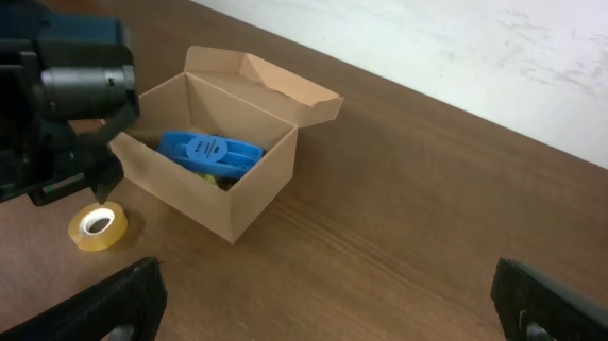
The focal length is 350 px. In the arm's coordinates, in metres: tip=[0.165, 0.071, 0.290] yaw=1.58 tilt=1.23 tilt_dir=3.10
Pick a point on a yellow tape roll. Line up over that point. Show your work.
Yellow tape roll: at (95, 236)
Going straight down, the gripper lands: below the picture
Offset right in the picture: about -0.225 m
Offset up in the picture: about 0.158 m
Picture right, in the arm's axes = (cos(yaw), sin(yaw)) = (cos(1.58), sin(1.58)) = (-0.009, 1.000)
Picture up, in the arm's axes = (-sin(yaw), cos(yaw)) = (-1.000, -0.009)
Move = offset right * picture right + offset up * picture up = -0.225 * (-0.009, 1.000) + 0.158 * (-1.000, -0.009) = (-0.156, -0.226) m
New position = tip + move = (0.165, 0.071) + (-0.156, -0.226) = (0.009, -0.155) m
Length of the move = sqrt((-0.156)^2 + (-0.226)^2) = 0.275 m
Already lined up (within 0.02 m)? 0.275 >= 0.02, so no
